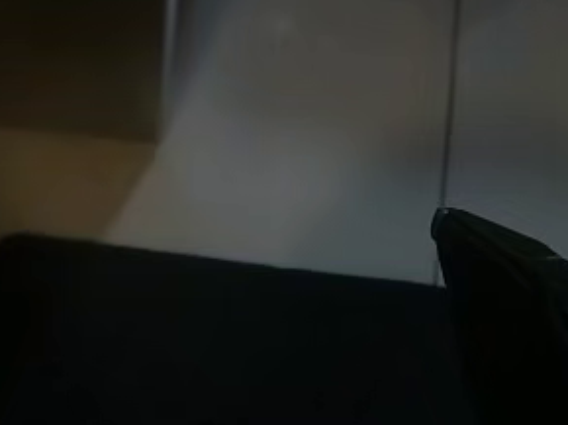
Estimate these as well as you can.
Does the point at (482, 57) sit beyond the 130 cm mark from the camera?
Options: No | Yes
No
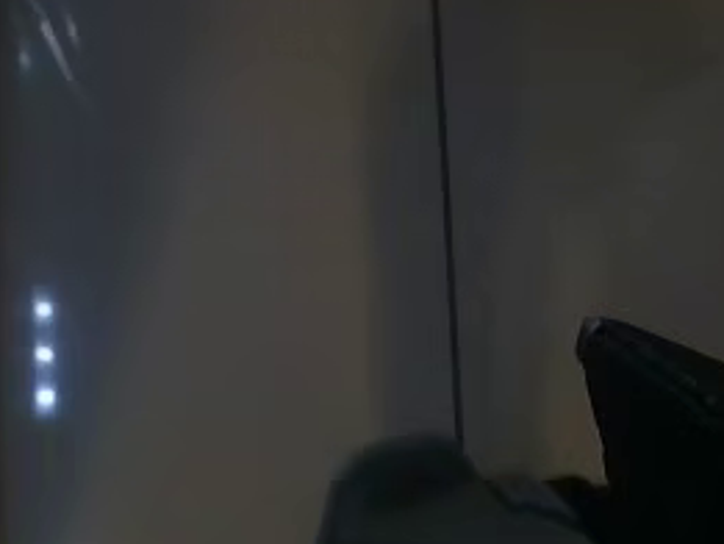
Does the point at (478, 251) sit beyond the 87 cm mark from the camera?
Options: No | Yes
No
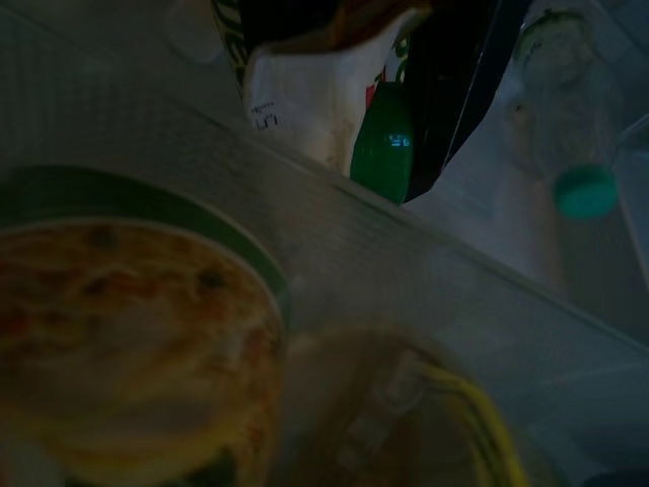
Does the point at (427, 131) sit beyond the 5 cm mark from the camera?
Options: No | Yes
Yes
